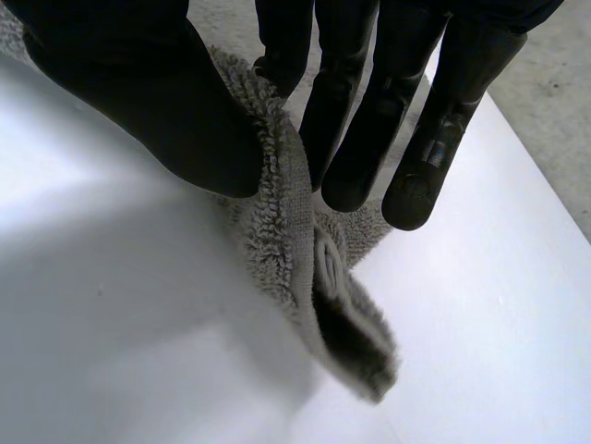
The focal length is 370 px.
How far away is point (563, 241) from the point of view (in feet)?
1.60

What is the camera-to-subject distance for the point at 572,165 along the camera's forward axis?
0.55m

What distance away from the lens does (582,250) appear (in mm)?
518

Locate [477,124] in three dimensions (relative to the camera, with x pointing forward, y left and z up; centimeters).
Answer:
(49.8, -25.6, 13.0)

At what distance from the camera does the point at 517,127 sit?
0.58 m

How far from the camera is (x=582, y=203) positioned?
1.804 ft

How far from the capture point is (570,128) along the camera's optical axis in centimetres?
53.6

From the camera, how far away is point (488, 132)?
0.51 metres

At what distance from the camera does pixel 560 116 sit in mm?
539

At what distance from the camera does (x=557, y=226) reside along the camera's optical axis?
0.50 m

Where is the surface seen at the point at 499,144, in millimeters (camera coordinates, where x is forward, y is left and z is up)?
(511, -292, 105)

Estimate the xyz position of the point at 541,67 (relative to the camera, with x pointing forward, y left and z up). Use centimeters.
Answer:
(54.0, -37.4, 22.6)
